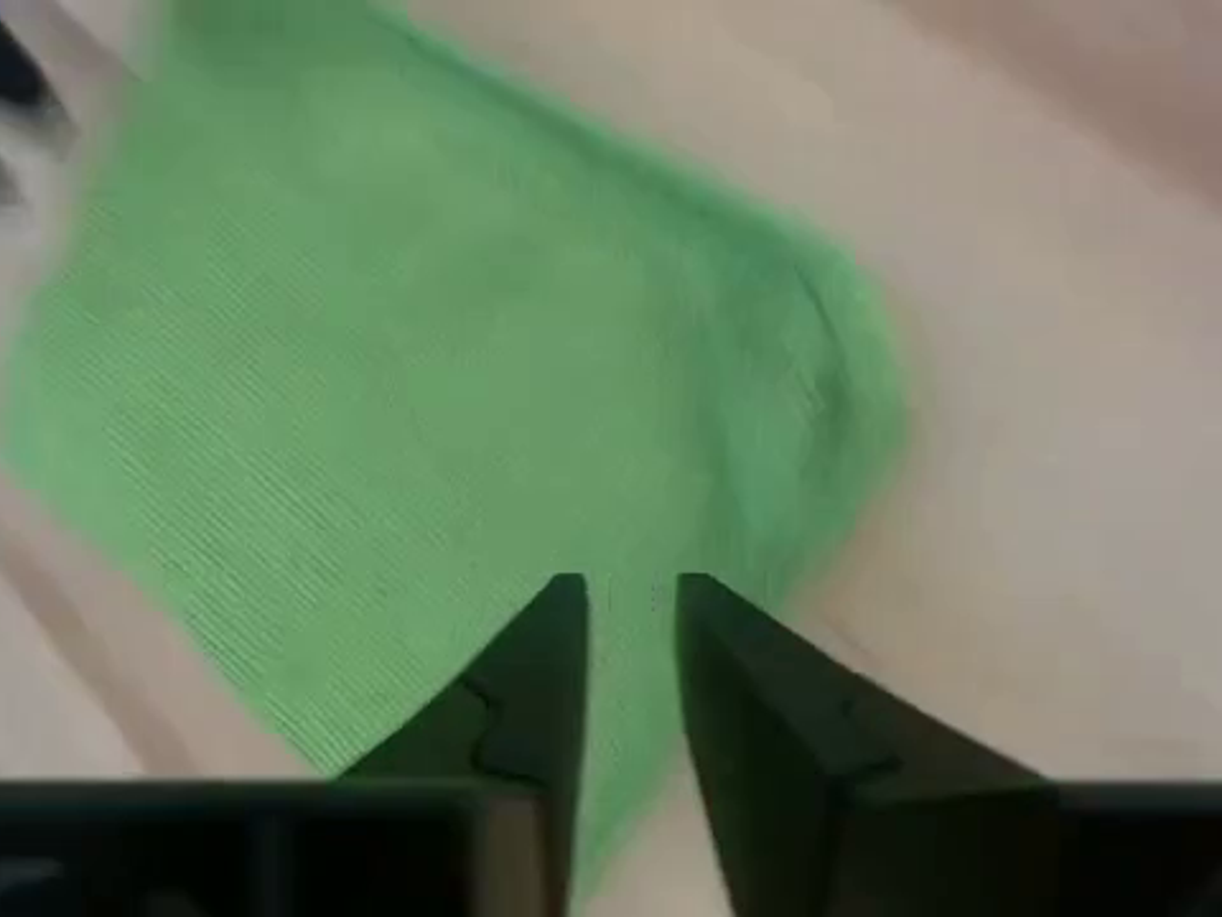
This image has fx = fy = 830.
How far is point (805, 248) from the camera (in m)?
0.16
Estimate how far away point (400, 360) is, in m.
0.20
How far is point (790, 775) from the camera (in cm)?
6.9
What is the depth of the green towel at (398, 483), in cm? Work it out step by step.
Real size ≈ 16.3 cm
Opposite edges: (269, 727), (589, 126)
Size in pixels = √((589 - 269)² + (727 - 126)²) = 681 px
Distance = focal length · real size / size in pixels = 830 · 16.3 / 681 = 19.9 cm
